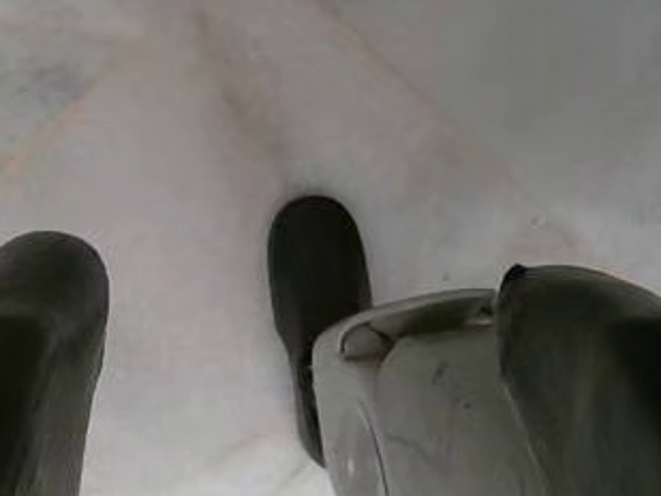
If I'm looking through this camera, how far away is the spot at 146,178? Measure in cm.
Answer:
About 63.6 cm.
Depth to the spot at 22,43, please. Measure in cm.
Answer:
About 62.0 cm.
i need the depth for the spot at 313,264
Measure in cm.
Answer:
About 63.3 cm.
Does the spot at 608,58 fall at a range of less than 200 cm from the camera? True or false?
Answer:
True.
